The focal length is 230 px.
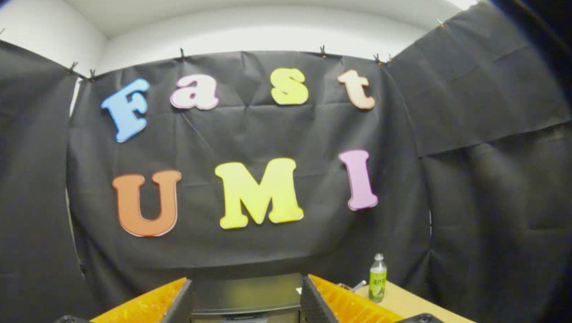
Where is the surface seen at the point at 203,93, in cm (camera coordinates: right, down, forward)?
(-38.1, -39.3, 103.1)

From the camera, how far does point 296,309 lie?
40.0 centimetres

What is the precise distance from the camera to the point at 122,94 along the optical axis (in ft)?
3.06

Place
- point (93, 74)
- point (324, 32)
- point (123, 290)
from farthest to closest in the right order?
point (324, 32), point (93, 74), point (123, 290)

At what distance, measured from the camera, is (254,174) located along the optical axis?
953mm

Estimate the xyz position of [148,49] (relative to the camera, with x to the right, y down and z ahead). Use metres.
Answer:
(-0.862, -0.939, 1.190)

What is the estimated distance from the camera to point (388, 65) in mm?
1347

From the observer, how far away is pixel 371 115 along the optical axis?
1.19 m

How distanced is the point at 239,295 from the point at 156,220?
52.3 cm

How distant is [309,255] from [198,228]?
0.46 m

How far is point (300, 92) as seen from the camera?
1.16 metres

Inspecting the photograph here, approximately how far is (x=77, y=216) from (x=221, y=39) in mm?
1447

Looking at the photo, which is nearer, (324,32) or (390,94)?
(390,94)

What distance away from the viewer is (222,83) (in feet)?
3.55

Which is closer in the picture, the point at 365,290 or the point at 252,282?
the point at 252,282

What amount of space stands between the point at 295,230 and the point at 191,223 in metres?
0.42

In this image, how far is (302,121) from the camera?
1.10 m

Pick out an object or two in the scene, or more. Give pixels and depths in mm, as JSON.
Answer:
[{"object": "small green bottle", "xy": [378, 277], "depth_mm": 615}, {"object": "toaster oven", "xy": [248, 320], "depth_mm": 370}]
